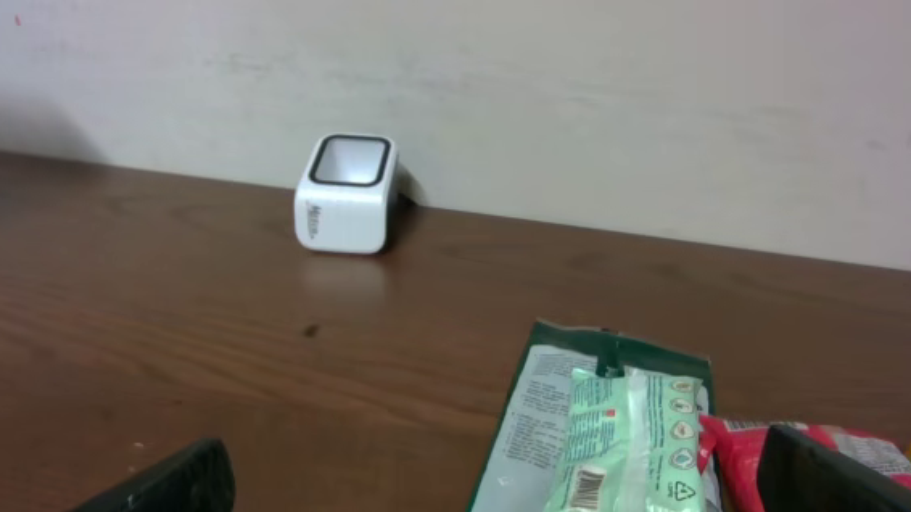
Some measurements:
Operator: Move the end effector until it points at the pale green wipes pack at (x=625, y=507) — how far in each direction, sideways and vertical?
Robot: 65 mm to the right, 125 mm down
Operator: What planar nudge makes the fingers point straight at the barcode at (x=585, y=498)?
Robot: 48 mm to the right, 128 mm down
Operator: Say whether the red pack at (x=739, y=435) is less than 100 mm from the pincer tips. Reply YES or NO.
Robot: NO
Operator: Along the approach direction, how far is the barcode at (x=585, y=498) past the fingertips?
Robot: approx. 118 mm
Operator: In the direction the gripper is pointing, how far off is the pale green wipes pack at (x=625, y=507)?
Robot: approx. 109 mm
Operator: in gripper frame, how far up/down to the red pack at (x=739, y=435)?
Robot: 134 mm down
